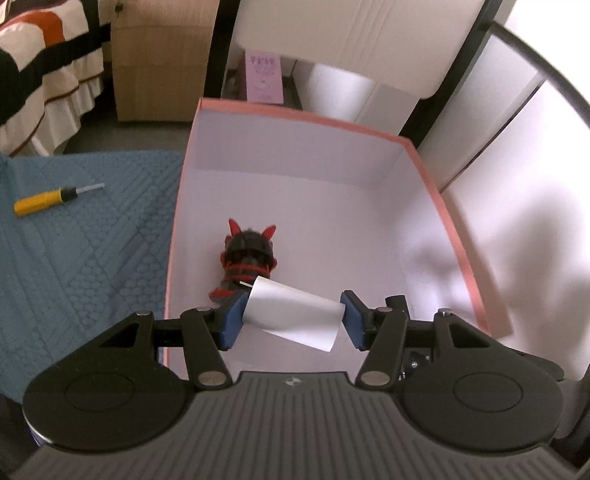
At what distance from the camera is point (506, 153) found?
0.270m

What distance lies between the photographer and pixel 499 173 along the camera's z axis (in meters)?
0.285

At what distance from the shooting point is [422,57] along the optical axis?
0.934 feet

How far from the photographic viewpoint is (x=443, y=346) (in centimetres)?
7.2

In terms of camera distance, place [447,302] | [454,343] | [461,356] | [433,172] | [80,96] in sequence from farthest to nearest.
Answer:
[80,96] > [433,172] > [447,302] > [454,343] > [461,356]

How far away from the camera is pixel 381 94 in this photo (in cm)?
56.4

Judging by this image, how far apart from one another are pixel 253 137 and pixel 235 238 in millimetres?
139

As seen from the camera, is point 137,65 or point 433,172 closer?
point 433,172

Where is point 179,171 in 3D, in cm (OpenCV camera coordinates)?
(-15.6, -8.5, 35.1)

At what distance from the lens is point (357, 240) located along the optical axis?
0.387 m

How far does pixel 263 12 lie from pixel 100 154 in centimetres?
29.9

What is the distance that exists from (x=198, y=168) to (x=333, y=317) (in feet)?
0.997

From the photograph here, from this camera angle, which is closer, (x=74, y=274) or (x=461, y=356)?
(x=461, y=356)

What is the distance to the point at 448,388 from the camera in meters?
0.051

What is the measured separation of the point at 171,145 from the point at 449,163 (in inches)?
33.29

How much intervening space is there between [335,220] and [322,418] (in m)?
0.354

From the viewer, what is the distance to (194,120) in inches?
10.14

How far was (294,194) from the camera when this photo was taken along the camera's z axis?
39.5 cm

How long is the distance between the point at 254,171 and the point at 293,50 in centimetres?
17.9

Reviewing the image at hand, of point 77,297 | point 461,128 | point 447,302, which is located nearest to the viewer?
point 77,297

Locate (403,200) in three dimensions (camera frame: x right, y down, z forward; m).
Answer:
(0.158, -0.049, 0.383)

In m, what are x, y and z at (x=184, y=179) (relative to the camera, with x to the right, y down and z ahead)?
(-0.095, -0.047, 0.225)

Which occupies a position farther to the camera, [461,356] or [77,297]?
[77,297]
